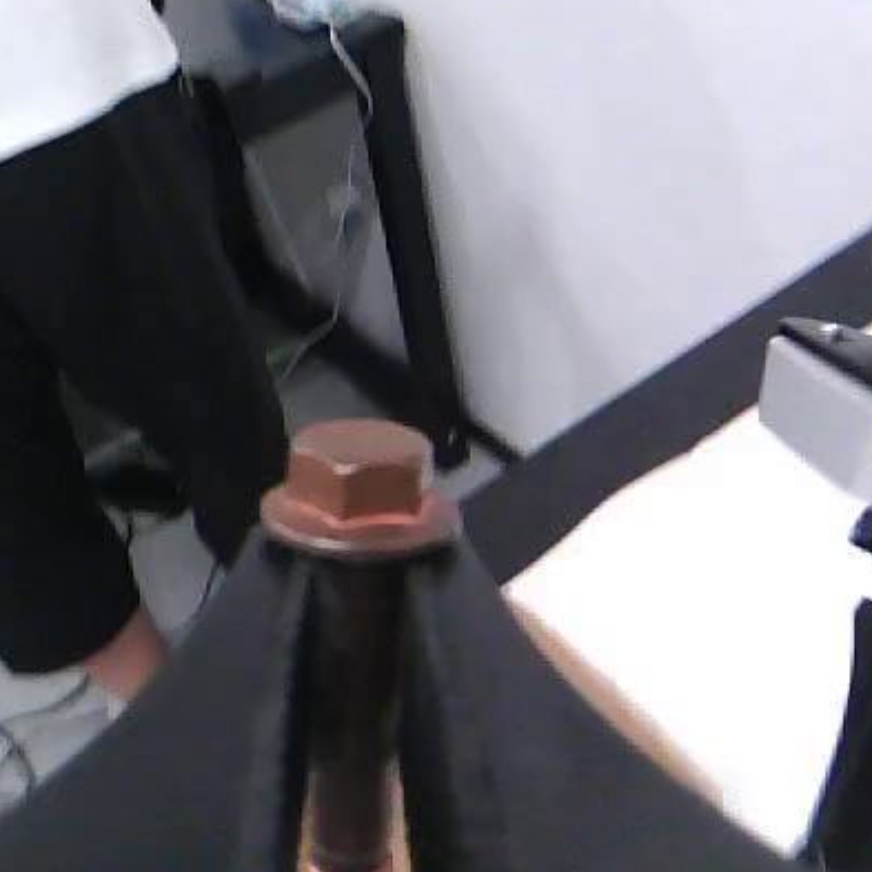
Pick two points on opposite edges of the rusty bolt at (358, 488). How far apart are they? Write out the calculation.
Actual size ≈ 1.6 cm
Opposite edges: (276, 488), (429, 488)
Size in pixels = 429 − 276 = 153 px
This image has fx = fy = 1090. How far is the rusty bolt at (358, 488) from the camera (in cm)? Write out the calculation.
Distance from the camera = focal length × actual size / size in pixels = 1090 × 1.6 / 153 = 11.4 cm
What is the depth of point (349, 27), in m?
1.36
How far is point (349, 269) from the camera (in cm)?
189.8
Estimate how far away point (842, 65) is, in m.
0.85
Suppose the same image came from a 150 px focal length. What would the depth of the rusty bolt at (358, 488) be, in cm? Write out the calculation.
Distance from the camera = focal length × actual size / size in pixels = 150 × 1.6 / 153 = 1.6 cm
